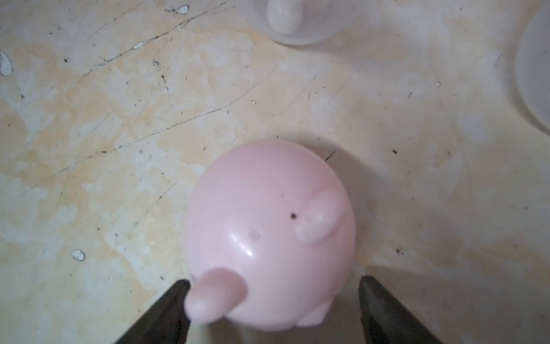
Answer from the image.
Prompt: What's the camera's distance to the point at column 311, row 36? Reply in plain English.
Response: Roughly 0.123 m.

Prompt: how far is it the point at column 235, row 262 to the loose pink eared cap located at column 269, row 235
Reply in plain English.
Response: Around 0.013 m.

Prompt: Is the loose pink eared cap located at column 269, row 235 or the point at column 387, row 257 the nearer one? Reply in plain English.
Response: It looks like the loose pink eared cap located at column 269, row 235 is nearer.

Prompt: The point at column 214, row 36 is how far from the camera? Reply in plain English.
Response: About 0.127 m from the camera.

Prompt: Let me know the depth of the point at column 216, row 116. Reply in plain English.
Response: About 0.119 m from the camera.

Prompt: How far is the point at column 452, row 43 from where the picture was taken? Reply in plain English.
Response: Around 0.116 m.

Prompt: Report the depth value at the point at column 235, row 262. Reply in plain English.
Response: 0.066 m or so.

Prompt: From this vantage point, how far off is the point at column 164, row 211? Reply in plain English.
Response: The point at column 164, row 211 sits about 0.112 m away.

